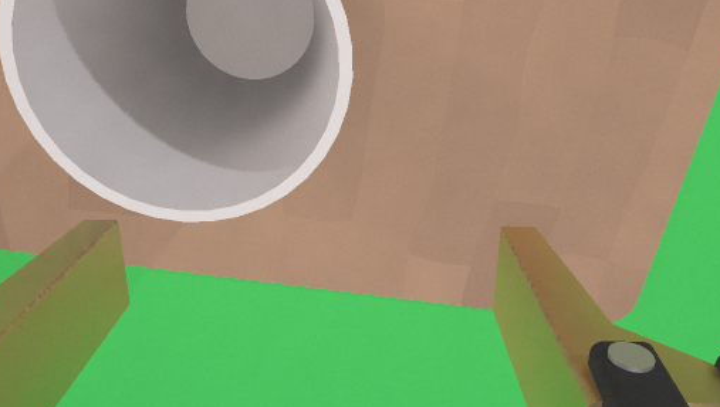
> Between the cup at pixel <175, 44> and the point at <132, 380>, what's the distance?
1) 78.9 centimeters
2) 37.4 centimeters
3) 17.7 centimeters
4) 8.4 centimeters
3) 17.7 centimeters
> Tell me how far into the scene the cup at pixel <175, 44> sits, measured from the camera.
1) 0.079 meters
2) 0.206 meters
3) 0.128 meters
2) 0.206 meters
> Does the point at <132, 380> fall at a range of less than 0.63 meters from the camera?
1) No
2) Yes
2) Yes
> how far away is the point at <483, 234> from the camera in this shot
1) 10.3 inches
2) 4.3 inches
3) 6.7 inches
1) 10.3 inches
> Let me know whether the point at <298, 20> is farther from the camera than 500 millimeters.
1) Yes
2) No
2) No
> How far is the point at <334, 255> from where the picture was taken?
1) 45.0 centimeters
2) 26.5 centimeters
2) 26.5 centimeters
